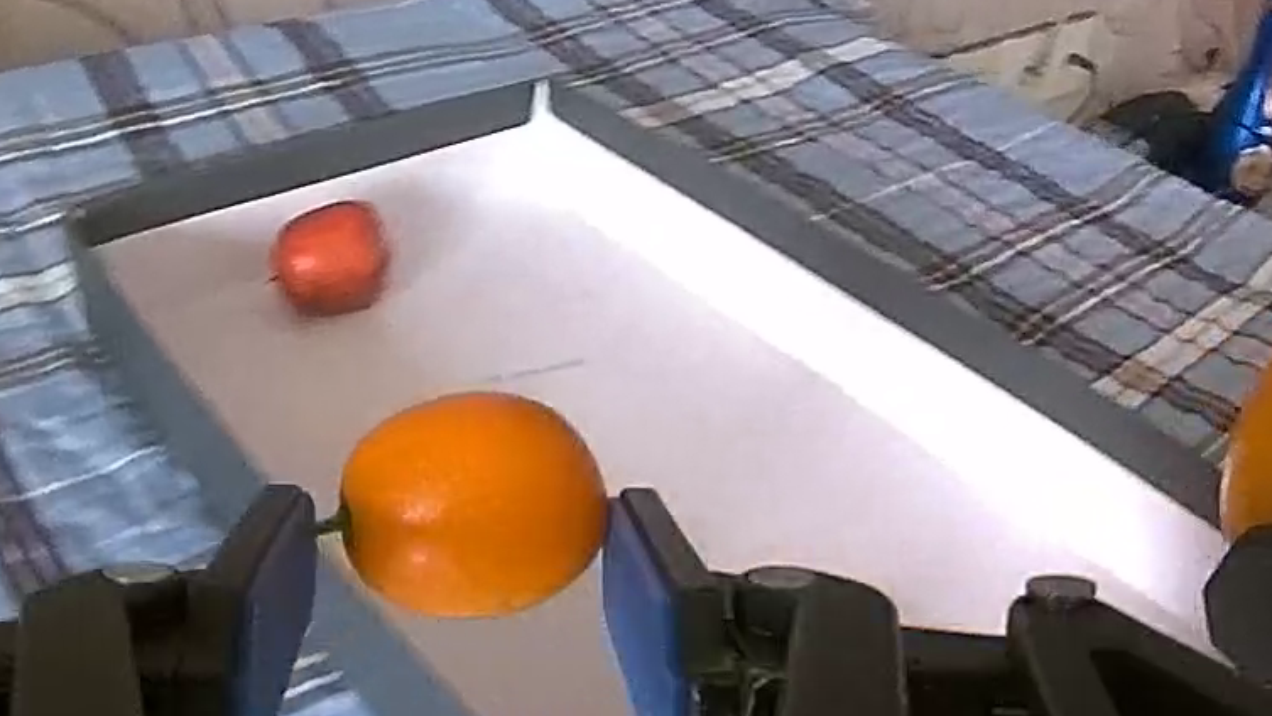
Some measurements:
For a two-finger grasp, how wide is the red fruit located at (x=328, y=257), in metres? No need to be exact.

Approx. 0.03 m

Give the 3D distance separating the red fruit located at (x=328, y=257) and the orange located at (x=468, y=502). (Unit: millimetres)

Approx. 220 mm

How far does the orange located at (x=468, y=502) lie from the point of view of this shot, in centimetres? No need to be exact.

Approx. 14 cm

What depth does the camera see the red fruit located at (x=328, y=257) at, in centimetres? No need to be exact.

Approx. 36 cm

